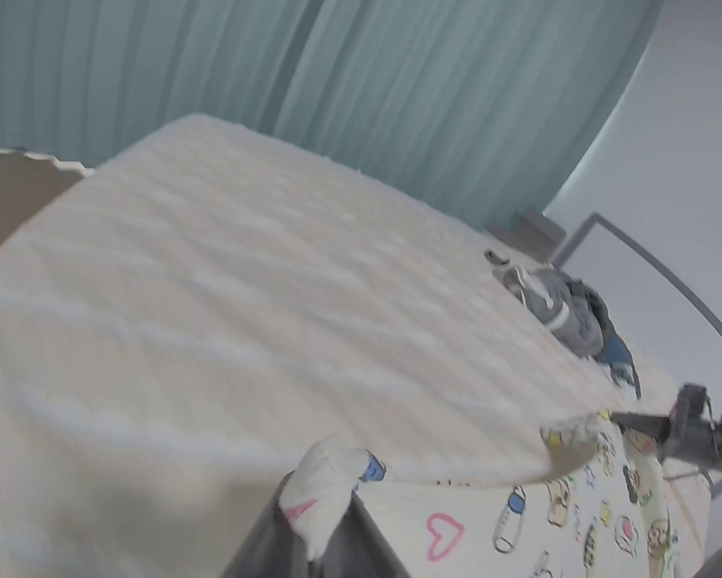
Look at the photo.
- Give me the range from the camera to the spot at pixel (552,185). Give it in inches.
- 70 inches
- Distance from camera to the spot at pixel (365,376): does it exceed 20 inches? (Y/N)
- N
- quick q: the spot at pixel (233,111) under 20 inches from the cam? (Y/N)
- N
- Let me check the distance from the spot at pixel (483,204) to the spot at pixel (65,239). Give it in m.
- 1.83 metres
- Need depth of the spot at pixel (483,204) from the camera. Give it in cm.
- 168 centimetres
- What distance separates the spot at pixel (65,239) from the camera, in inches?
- 8 inches
